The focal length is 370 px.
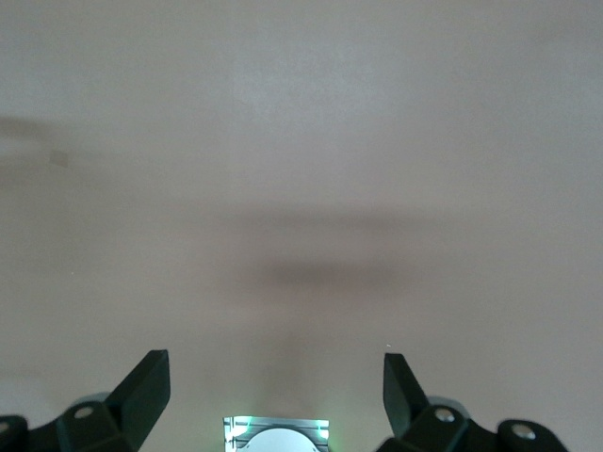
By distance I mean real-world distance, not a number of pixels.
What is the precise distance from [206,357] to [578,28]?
2.515ft

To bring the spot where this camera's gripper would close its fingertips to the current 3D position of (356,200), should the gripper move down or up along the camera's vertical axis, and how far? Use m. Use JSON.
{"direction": "up", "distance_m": 0.103}

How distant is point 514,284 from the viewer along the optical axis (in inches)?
23.49

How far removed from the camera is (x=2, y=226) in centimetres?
60.4

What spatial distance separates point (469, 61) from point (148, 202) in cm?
53.0

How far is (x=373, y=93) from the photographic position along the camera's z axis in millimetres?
533

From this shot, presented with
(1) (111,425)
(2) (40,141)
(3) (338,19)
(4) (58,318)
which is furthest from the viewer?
(4) (58,318)

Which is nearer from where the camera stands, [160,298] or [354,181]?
[354,181]

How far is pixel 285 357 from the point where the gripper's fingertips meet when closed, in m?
0.51

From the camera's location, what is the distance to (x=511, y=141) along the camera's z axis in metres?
0.54

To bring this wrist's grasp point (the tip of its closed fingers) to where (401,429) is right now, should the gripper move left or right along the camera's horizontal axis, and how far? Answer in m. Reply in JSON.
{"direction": "right", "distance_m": 0.044}

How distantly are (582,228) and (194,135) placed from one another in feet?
2.05

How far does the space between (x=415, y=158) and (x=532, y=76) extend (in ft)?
0.65

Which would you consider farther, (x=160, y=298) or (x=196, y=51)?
(x=160, y=298)

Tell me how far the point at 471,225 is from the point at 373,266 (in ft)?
0.55

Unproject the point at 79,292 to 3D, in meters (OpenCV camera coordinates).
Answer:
(-0.389, 0.113, 0.628)

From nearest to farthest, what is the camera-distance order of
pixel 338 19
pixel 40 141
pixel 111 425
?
pixel 111 425 < pixel 338 19 < pixel 40 141

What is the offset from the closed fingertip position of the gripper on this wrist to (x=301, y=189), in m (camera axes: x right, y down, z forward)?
(0.006, -0.119, 0.407)

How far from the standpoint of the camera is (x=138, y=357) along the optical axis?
65.6 centimetres

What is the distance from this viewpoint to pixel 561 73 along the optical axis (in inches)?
20.36

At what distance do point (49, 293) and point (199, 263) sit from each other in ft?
0.91

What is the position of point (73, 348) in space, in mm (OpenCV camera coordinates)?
(-420, 221, 657)

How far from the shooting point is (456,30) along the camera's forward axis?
50.8cm

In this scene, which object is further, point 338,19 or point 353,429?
point 353,429

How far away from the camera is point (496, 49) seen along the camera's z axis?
0.51m

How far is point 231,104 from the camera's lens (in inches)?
21.39

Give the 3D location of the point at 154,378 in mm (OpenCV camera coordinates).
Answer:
(-55, 56, 135)
